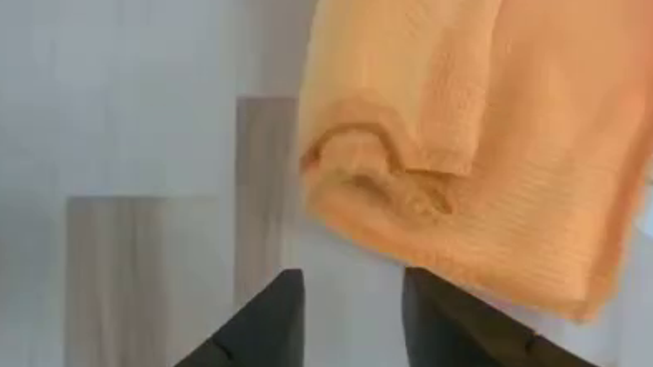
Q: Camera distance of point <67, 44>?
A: approximately 135 mm
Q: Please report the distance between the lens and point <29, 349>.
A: approximately 130 mm
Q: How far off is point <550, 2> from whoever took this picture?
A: approximately 143 mm
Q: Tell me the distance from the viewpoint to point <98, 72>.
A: approximately 136 mm
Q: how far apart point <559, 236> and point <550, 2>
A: approximately 60 mm
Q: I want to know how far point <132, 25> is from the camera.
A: approximately 137 mm
